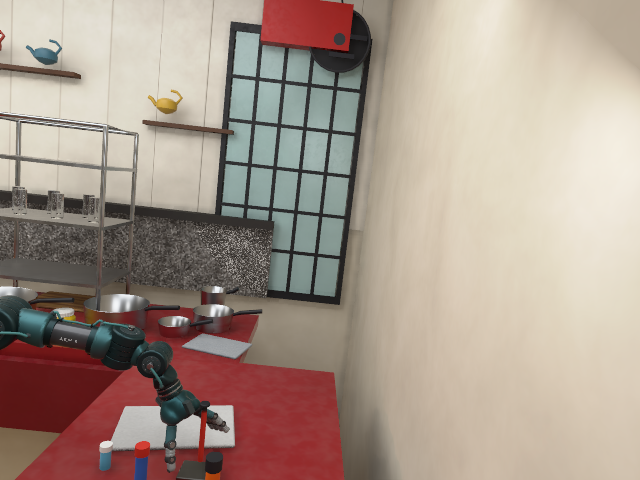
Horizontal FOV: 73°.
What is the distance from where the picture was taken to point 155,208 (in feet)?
8.891

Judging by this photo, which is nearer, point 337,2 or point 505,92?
point 505,92

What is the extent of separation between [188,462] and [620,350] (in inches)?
41.46

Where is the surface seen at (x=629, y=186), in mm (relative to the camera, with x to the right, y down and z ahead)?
(342, -59, 478)

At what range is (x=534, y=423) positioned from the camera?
24.07 inches

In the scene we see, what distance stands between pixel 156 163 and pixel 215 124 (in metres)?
0.451

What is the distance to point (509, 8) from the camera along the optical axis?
862 millimetres

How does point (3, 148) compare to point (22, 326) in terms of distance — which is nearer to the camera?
point (22, 326)

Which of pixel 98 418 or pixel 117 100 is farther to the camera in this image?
pixel 117 100

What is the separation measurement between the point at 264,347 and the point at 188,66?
73.47 inches

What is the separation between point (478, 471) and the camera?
0.770 meters

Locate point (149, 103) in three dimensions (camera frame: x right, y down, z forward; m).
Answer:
(-1.061, -0.849, 2.688)

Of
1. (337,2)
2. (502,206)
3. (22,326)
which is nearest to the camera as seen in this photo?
(502,206)

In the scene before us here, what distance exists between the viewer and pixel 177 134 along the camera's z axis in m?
2.715

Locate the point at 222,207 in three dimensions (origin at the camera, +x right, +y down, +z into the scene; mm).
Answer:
(-621, -207, 2752)

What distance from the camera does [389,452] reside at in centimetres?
144.6

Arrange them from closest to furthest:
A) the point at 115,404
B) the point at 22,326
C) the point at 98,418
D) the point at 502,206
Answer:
the point at 502,206, the point at 22,326, the point at 98,418, the point at 115,404

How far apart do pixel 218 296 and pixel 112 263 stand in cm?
92.3

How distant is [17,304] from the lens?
3.345ft

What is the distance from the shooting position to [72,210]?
270.8cm

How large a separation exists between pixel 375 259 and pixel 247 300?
106.8 cm

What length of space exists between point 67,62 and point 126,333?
2.342 metres

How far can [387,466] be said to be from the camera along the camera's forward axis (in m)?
1.452
